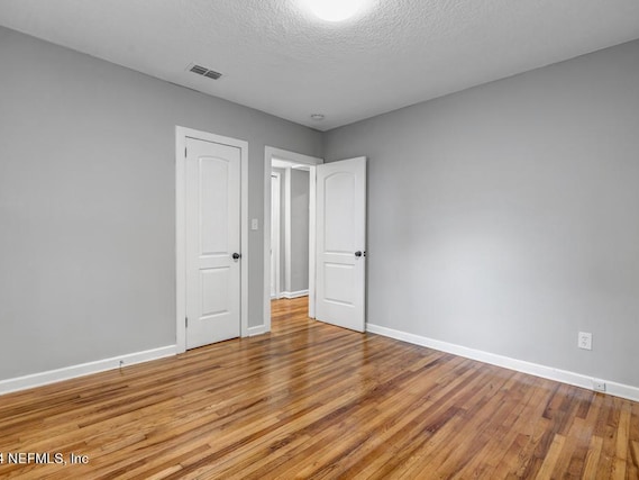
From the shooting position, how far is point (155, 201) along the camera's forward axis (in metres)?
3.24

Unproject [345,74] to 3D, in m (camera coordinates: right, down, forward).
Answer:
(0.24, -1.51, 3.13)

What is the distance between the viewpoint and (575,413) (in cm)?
233

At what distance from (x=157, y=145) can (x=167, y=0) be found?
54.4 inches

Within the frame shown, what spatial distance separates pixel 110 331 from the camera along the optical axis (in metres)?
2.97

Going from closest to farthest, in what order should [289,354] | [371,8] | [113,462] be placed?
[113,462], [371,8], [289,354]

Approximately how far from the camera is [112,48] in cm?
275

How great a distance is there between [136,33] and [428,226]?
3116 mm

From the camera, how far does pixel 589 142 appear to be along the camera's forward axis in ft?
8.93

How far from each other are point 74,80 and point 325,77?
2093 mm

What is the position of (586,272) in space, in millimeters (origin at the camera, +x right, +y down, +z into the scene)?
(2124, 260, 2724)

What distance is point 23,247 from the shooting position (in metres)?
2.56

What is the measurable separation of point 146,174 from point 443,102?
3.04 m

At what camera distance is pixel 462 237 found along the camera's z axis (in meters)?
3.45

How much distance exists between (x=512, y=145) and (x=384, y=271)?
1.87 meters

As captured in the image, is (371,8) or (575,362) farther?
(575,362)

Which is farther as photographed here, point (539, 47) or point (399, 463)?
point (539, 47)

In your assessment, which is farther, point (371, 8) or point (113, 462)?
point (371, 8)

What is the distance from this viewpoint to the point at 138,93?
10.3ft

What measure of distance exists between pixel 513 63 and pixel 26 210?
406cm

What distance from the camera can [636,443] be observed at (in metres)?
1.99

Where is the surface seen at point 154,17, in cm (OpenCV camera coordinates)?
(-113, -152, 234)

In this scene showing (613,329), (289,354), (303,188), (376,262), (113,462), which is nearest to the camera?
(113,462)
